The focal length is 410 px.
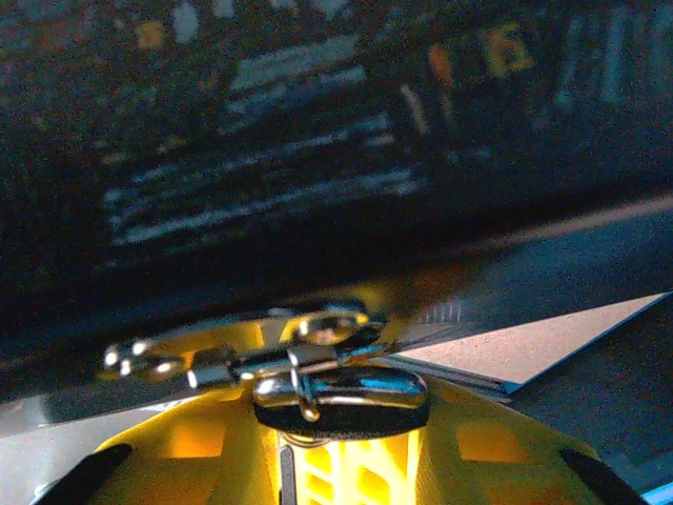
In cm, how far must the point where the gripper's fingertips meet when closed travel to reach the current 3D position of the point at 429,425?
2.7

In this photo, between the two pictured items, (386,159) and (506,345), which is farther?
(506,345)

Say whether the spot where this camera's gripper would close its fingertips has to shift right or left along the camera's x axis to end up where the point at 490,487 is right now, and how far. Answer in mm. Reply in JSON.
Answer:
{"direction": "right", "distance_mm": 19}

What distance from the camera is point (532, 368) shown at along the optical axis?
2.233 ft

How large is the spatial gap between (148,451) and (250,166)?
46 mm

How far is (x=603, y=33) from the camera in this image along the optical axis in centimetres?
4.4

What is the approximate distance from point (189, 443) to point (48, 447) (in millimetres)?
512

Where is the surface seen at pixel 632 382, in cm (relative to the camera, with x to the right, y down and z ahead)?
(45.8, 20.2, 62.7)

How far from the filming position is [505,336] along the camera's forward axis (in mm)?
556

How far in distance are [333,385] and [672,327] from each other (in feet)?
2.460

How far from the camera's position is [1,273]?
4.9 centimetres

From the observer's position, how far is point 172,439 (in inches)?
2.56

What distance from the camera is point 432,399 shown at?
3.05 inches

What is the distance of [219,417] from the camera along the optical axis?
7.1cm

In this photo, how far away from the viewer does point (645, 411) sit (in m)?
0.605

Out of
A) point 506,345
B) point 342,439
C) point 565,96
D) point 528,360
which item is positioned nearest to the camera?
point 565,96

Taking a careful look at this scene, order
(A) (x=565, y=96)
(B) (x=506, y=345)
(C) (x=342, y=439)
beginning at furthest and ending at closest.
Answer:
(B) (x=506, y=345) > (C) (x=342, y=439) > (A) (x=565, y=96)

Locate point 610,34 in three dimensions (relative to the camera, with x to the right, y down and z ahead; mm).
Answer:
(30, -23, 44)

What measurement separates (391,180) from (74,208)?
0.037 meters

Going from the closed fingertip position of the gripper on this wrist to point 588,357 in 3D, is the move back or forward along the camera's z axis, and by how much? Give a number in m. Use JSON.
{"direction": "forward", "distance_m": 0.586}

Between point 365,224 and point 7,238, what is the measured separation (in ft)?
0.140

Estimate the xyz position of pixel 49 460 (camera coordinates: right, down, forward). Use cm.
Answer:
(-32.8, 23.9, 46.4)

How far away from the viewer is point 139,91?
0.148 ft

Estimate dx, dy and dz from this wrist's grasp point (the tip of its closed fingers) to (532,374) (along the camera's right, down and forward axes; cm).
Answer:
(33.8, 17.7, 61.0)

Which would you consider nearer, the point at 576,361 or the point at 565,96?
the point at 565,96

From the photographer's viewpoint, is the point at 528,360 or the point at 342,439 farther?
the point at 528,360
